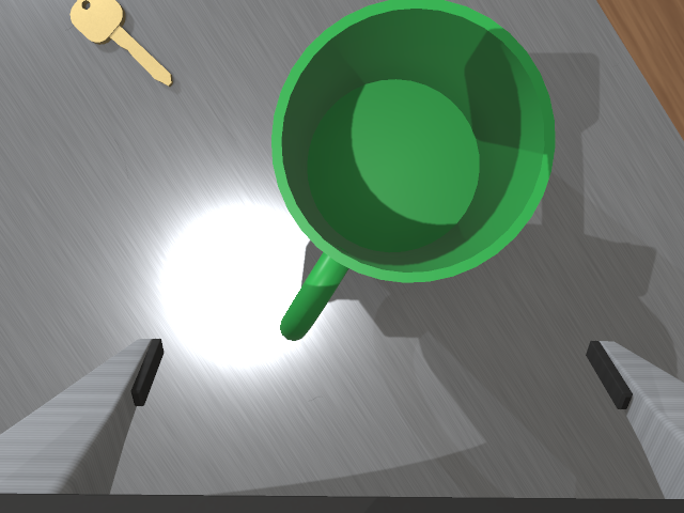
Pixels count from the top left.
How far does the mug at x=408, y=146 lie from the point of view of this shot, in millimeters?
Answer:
240
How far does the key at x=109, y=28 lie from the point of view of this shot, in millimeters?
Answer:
240
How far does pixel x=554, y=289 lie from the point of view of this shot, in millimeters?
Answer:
247
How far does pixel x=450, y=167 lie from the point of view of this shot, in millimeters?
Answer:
240
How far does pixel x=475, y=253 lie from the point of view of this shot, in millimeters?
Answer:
163
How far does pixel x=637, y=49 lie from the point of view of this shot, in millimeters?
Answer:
238
